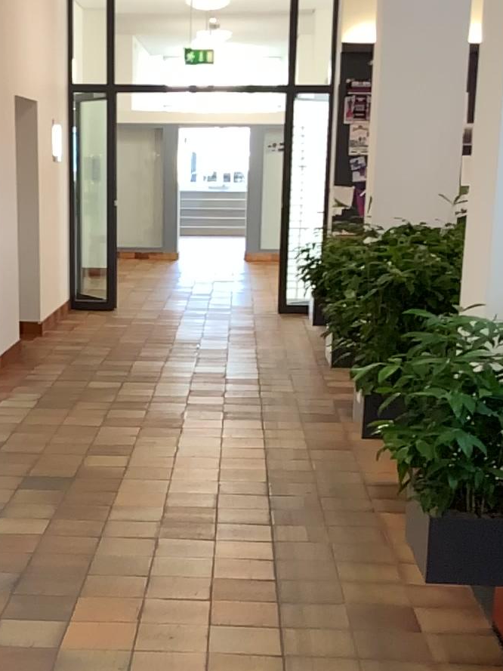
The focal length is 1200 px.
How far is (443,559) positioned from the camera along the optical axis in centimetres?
378

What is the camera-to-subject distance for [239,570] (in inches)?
185

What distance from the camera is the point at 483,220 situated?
4.65 meters

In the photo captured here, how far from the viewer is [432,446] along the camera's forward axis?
3.84 metres

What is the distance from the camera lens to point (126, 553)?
4.87 meters

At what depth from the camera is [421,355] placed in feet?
13.2
